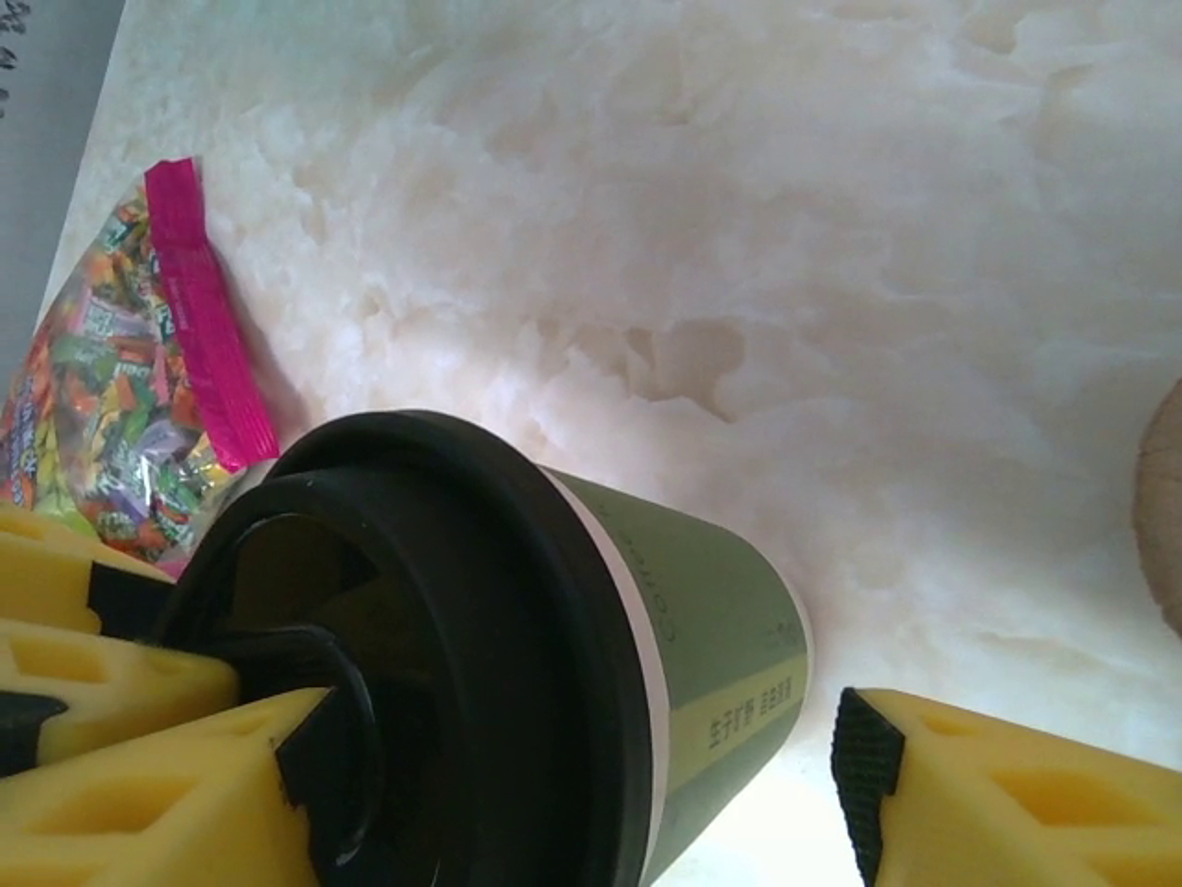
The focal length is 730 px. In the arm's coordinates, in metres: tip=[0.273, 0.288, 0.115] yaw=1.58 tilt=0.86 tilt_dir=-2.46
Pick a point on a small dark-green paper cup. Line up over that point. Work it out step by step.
Small dark-green paper cup: at (711, 636)
Where the gripper would land: (596, 726)
Error right in the picture ≈ 0.005 m
Error up in the picture ≈ 0.010 m
Picture right, in the arm's axes = (cos(yaw), sin(yaw)) = (cos(1.58), sin(1.58)) = (-0.009, 1.000)
Picture up, in the arm's axes = (-sin(yaw), cos(yaw)) = (-1.000, -0.009)
Move = error right · picture right + error up · picture up = 0.005 · (-0.009, 1.000) + 0.010 · (-1.000, -0.009) = (-0.010, 0.005) m
Target = tip + move = (0.273, 0.288) + (-0.010, 0.005) = (0.263, 0.293) m
Length of the move = √((-0.010)² + 0.005²) = 0.011 m
Lined up already (within 0.02 m)? 0.011 < 0.02, so yes
